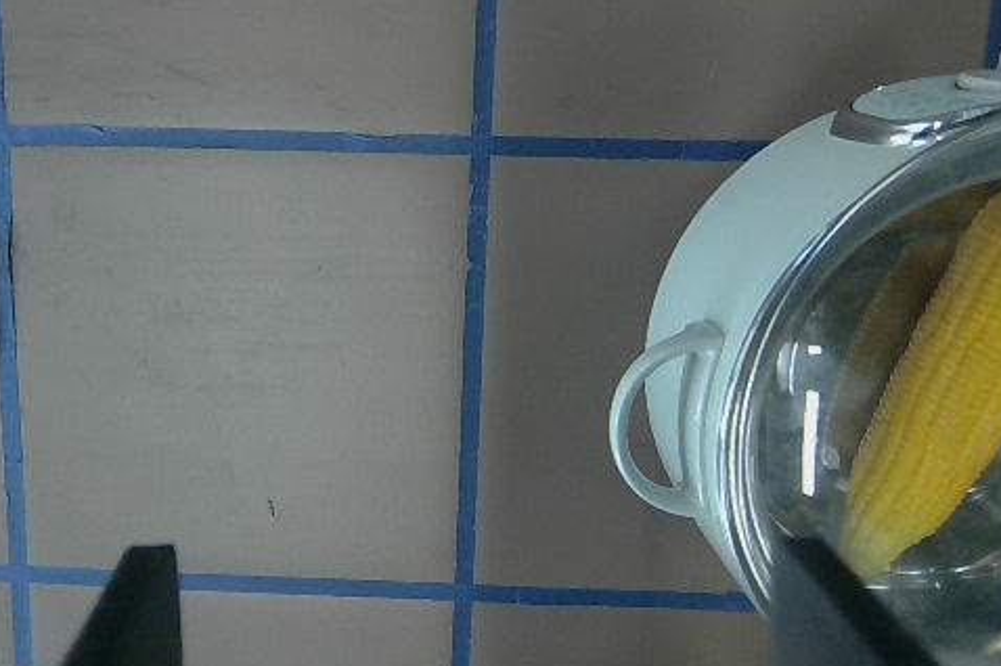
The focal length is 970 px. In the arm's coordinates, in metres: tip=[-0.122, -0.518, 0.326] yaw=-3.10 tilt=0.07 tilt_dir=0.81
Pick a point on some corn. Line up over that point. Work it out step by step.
Corn: at (979, 357)
Going straight down, the gripper lands at: (450, 228)
Error right in the picture ≈ 0.210 m
Error up in the picture ≈ -0.037 m
Picture right, in the arm's axes = (cos(yaw), sin(yaw)) = (cos(-3.10), sin(-3.10)) = (-0.999, -0.042)
Picture up, in the arm's axes = (-sin(yaw), cos(yaw)) = (0.042, -0.999)
Move = error right · picture right + error up · picture up = 0.210 · (-0.999, -0.042) + (-0.037) · (0.042, -0.999) = (-0.211, 0.028) m
New position = tip + move = (-0.122, -0.518) + (-0.211, 0.028) = (-0.333, -0.490) m
Distance to move = √((-0.211)² + 0.028²) = 0.213 m
Already lined up (within 0.02 m)? 0.213 ≥ 0.02, so no
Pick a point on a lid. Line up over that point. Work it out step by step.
Lid: at (891, 411)
Going straight down, the gripper lands at: (450, 228)
Error right in the picture ≈ 0.185 m
Error up in the picture ≈ -0.067 m
Picture right, in the arm's axes = (cos(yaw), sin(yaw)) = (cos(-3.10), sin(-3.10)) = (-0.999, -0.042)
Picture up, in the arm's axes = (-sin(yaw), cos(yaw)) = (0.042, -0.999)
Move = error right · picture right + error up · picture up = 0.185 · (-0.999, -0.042) + (-0.067) · (0.042, -0.999) = (-0.188, 0.059) m
New position = tip + move = (-0.122, -0.518) + (-0.188, 0.059) = (-0.310, -0.459) m
Distance to move = √((-0.188)² + 0.059²) = 0.197 m
Already lined up (within 0.02 m)? 0.197 ≥ 0.02, so no
